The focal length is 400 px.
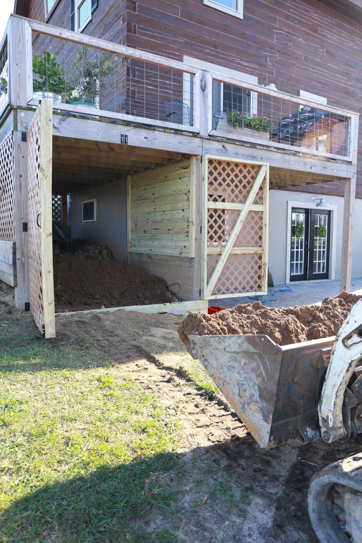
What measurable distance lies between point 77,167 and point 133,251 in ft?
6.92

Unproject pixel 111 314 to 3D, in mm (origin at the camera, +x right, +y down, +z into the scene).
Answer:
(-1032, 638, 5918)

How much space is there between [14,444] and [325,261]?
11.5 metres

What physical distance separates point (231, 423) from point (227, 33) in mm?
9605

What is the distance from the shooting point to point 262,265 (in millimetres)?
7320

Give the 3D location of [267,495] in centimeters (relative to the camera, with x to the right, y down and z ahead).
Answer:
(46, 119, 210)

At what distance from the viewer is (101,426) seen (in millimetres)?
2697

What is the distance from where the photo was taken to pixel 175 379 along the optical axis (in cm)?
365

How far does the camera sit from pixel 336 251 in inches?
490

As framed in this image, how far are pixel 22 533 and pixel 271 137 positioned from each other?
30.0ft

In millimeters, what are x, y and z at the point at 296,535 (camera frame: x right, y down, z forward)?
(534, 1222, 1831)

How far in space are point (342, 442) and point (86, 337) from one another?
10.3ft

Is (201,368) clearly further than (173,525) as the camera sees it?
Yes

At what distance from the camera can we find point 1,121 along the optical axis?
19.9 feet

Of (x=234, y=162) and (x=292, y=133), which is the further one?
(x=292, y=133)

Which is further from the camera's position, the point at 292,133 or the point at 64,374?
the point at 292,133

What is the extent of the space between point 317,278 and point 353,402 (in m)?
10.9

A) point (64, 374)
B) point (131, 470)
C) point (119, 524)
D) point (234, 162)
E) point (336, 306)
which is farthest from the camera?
point (234, 162)

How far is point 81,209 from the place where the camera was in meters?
11.6

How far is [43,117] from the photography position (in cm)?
420

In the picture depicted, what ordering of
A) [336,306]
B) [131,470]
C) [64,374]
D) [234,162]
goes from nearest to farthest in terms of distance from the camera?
1. [131,470]
2. [336,306]
3. [64,374]
4. [234,162]

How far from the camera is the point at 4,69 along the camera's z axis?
595 centimetres

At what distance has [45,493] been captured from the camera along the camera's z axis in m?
2.00
